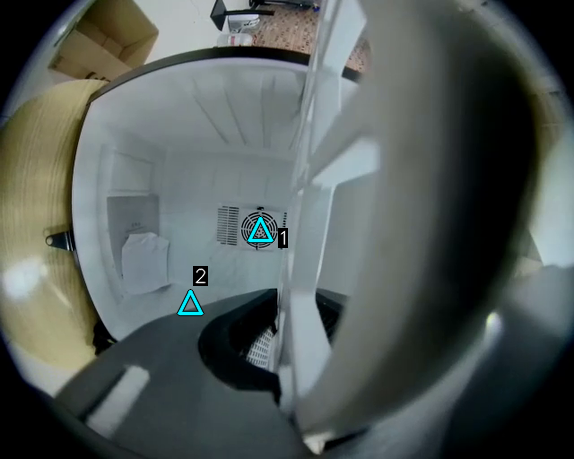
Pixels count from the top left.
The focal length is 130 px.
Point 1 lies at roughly 25.8 centimetres from the camera.
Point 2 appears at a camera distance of 21.4 centimetres.
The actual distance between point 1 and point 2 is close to 20.9 centimetres.
